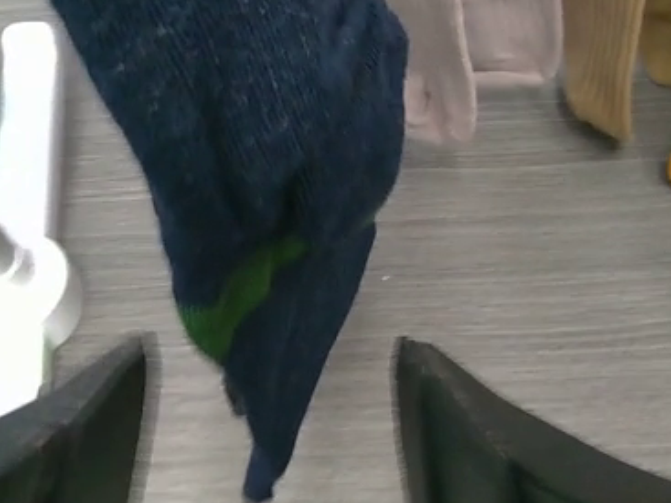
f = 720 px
Depth estimate for the surface at [489, 161], please. Answer in cm. Format: JSON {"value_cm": 39}
Between the surface at [121, 233] and the surface at [79, 267], what's the distance, in cm? Format: JSON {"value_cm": 3}
What distance separates the surface at [121, 233] from the camera, in cm? Format: JSON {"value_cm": 37}
Is the surface at [417, 383] nearer to the point the photo was taken from than the surface at [516, 141]? Format: JSON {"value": true}
